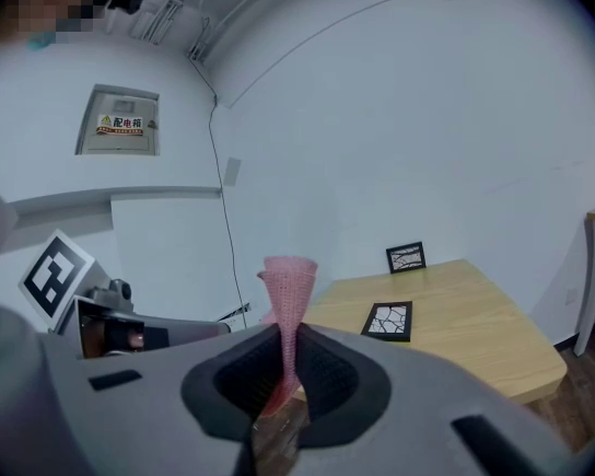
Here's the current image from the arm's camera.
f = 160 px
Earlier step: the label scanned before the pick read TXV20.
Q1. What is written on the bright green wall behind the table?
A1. The wall behind the table is white, not bright green, and it has no writing on it.

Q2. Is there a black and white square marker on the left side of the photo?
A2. Yes, there is.

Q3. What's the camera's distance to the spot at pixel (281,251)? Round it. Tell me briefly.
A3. About 0.97 m from the camera.

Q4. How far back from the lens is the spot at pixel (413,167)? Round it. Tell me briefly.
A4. Somewhere near 0.56 m.

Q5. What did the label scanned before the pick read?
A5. TXV20

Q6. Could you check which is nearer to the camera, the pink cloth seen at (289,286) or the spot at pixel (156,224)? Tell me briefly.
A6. The pink cloth seen at (289,286) is closer to the camera.

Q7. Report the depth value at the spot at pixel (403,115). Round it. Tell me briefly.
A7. Looks like 0.53 m.

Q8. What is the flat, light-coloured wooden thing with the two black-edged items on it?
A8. It is a table.

